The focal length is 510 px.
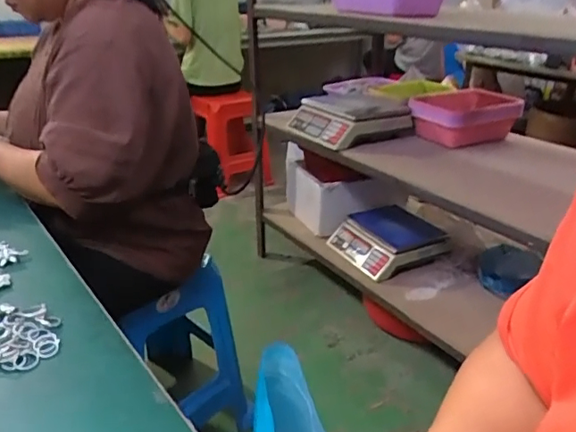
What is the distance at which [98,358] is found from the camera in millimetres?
496

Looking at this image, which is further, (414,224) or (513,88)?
(513,88)

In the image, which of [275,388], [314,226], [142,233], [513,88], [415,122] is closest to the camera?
[275,388]

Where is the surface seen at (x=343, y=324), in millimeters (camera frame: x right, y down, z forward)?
(172, 336, 1571)

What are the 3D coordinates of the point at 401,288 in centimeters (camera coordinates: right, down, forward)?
(32.0, 20.5, 142.9)

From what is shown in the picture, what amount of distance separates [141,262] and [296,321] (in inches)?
29.91

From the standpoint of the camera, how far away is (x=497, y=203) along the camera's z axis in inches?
44.77

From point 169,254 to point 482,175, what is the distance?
73.1 centimetres

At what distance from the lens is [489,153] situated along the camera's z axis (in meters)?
1.234

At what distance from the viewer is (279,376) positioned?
643 millimetres

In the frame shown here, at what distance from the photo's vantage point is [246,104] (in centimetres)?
208.0

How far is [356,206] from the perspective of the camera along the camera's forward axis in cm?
158.1

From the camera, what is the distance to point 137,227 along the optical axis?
865mm

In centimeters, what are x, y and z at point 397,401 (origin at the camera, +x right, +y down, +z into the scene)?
(28.4, 47.9, 131.0)

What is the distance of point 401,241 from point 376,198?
17.1cm

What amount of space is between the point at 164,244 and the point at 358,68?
6.554 ft

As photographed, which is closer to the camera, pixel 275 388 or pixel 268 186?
pixel 275 388

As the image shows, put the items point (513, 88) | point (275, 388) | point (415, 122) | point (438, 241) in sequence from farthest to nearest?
1. point (513, 88)
2. point (438, 241)
3. point (415, 122)
4. point (275, 388)

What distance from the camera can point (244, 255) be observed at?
1.869 m

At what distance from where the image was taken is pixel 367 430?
4.065 ft

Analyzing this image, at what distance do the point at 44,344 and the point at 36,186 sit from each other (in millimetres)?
375

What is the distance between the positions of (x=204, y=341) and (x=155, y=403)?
3.558 ft

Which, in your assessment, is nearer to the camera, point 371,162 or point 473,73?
point 371,162
